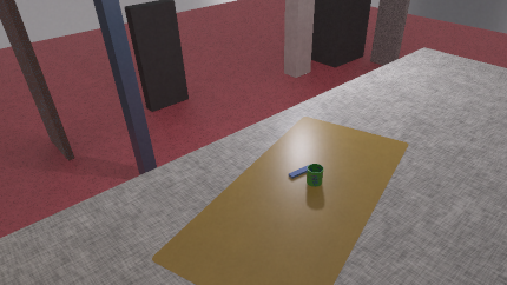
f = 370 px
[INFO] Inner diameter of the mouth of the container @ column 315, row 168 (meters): 0.034 m
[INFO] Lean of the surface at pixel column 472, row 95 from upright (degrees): 90°
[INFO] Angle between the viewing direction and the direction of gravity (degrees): 58°
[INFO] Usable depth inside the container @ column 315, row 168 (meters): 0.038 m
